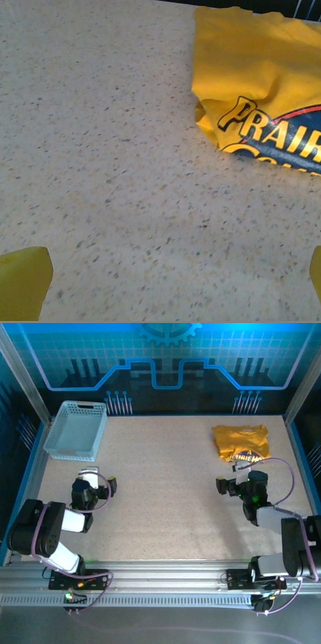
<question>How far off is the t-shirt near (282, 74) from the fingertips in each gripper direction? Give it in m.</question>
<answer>Right 0.079 m, up 0.046 m, forward 0.140 m.</answer>
